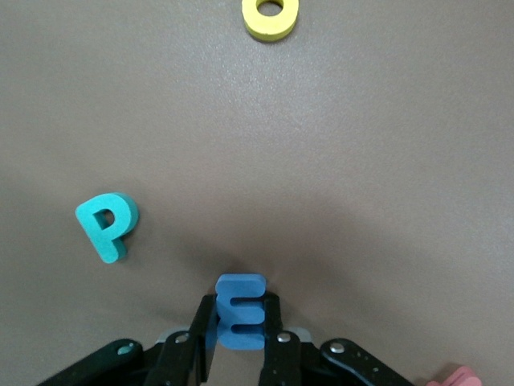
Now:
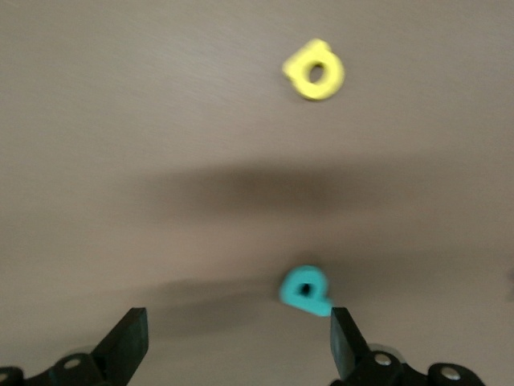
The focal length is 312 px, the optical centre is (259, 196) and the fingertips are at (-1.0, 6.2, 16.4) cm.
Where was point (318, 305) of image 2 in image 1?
[107, 245]
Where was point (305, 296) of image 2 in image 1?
[99, 222]
